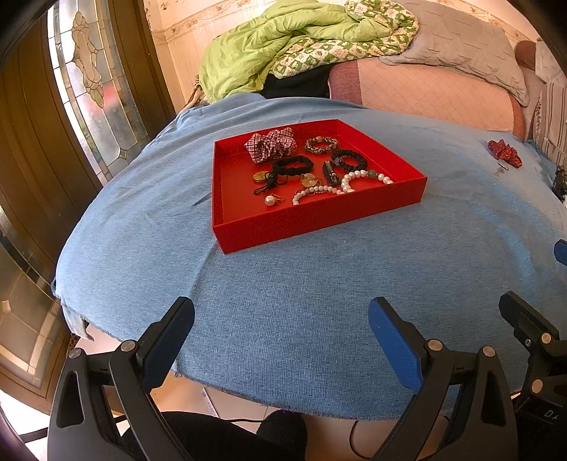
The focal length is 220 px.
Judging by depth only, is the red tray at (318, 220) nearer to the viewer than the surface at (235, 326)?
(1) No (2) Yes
(1) No

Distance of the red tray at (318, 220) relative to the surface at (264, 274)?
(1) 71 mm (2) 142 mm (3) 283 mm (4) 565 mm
(1) 71 mm

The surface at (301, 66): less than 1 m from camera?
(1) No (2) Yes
(2) Yes

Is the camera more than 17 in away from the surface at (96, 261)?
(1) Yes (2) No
(2) No

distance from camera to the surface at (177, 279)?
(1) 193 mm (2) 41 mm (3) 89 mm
(1) 193 mm

